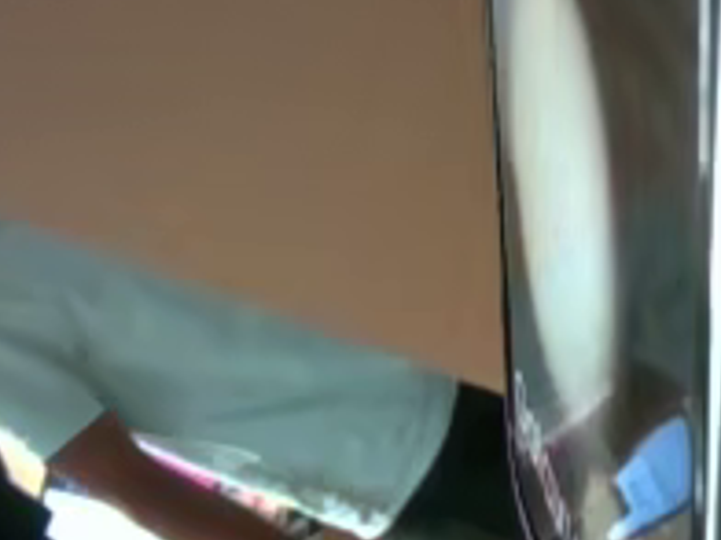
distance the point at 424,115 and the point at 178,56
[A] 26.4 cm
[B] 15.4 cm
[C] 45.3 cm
B
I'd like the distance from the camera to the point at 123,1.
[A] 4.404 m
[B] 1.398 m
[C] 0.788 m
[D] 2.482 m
C
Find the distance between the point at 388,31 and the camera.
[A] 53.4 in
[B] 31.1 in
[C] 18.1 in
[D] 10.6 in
B
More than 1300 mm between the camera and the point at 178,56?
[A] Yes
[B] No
B
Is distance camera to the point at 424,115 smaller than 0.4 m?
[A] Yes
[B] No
B
